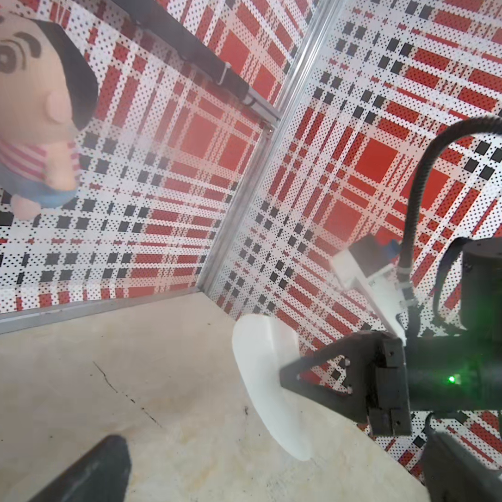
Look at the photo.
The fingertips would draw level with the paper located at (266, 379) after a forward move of 0.14 m.
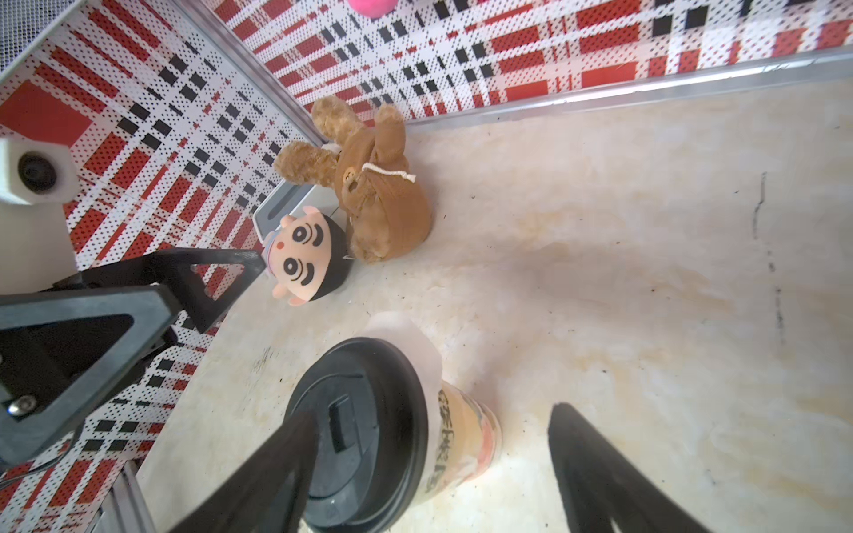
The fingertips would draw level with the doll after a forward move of 0.31 m.
